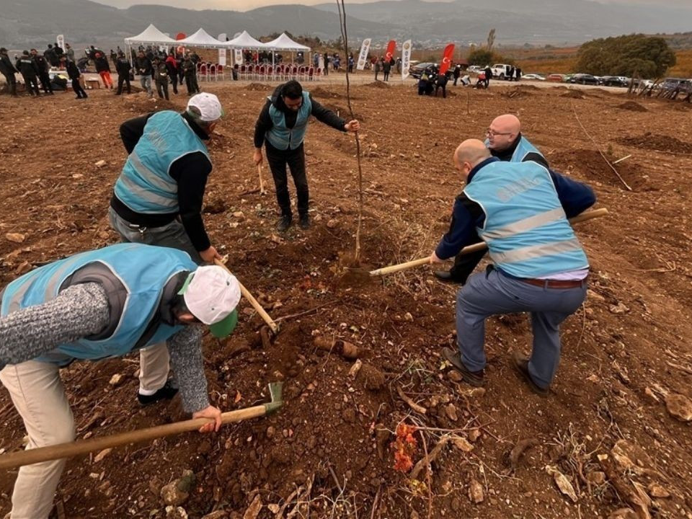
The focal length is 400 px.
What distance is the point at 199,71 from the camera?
798 inches

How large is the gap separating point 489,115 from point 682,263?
10.5m

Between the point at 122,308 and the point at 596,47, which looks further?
the point at 596,47

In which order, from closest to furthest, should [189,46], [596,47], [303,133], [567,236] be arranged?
1. [567,236]
2. [303,133]
3. [189,46]
4. [596,47]

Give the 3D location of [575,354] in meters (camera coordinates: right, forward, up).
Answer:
(1.81, 3.16, -0.75)

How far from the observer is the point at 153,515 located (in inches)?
80.9

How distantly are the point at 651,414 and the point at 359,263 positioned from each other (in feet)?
8.17

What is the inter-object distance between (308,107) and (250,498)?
3.32 metres

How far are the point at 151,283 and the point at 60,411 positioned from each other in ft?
2.68

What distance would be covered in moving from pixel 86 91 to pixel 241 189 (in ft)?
45.9

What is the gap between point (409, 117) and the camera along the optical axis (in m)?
12.8

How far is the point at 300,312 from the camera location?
3303mm

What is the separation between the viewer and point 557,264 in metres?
2.24

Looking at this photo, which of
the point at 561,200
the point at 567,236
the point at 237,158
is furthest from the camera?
the point at 237,158

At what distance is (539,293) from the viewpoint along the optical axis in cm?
227

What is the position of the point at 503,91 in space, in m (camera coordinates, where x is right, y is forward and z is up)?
(8.87, 22.45, 9.49)

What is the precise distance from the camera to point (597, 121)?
13628 mm

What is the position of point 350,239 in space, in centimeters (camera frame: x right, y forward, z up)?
(5, 444, 22)

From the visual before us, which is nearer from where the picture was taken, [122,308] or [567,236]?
[122,308]

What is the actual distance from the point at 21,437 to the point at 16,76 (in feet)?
76.8

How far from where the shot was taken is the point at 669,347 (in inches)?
134

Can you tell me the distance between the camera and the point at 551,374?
2.66m

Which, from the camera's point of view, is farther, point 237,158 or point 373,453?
point 237,158
